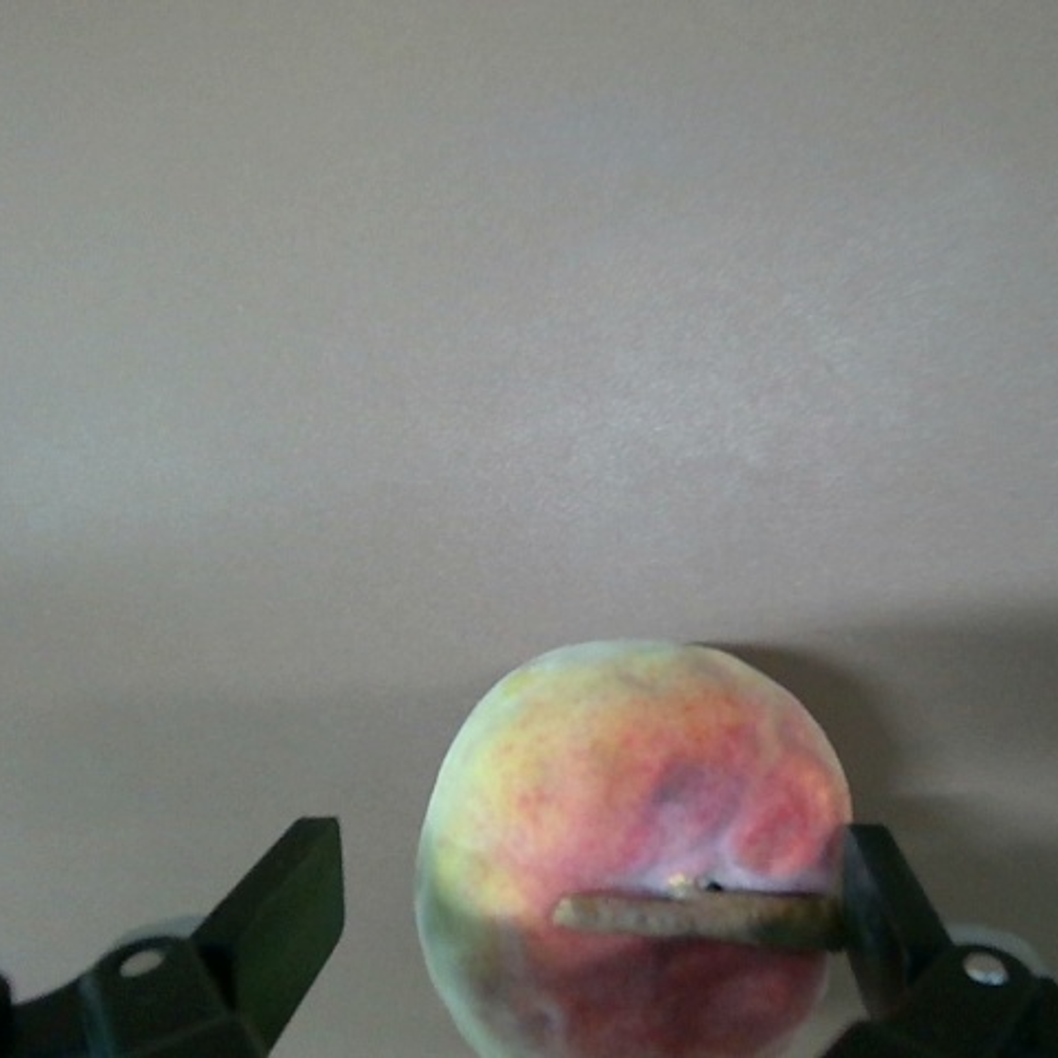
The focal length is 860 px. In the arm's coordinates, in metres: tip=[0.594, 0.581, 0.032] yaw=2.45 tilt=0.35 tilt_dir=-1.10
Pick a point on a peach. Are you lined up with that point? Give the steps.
Peach: at (633, 829)
Spot straight below the gripper: (599, 842)
Gap right in the image ≈ 0.017 m
Gap up in the image ≈ 0.013 m
Image right, in the arm's axes = (cos(yaw), sin(yaw)) = (cos(2.45), sin(2.45)) = (-0.770, 0.638)
Image up, in the arm's axes = (-sin(yaw), cos(yaw)) = (-0.638, -0.770)
Move = gap right * image right + gap up * image up = 0.017 * (-0.770, 0.638) + 0.013 * (-0.638, -0.770) = (-0.021, 0.001) m
New position = tip + move = (0.594, 0.581) + (-0.021, 0.001) = (0.573, 0.582) m
Distance to move = sqrt((-0.021)^2 + 0.001^2) = 0.021 m
Lined up (within 0.02 m)? 0.021 >= 0.02, so no
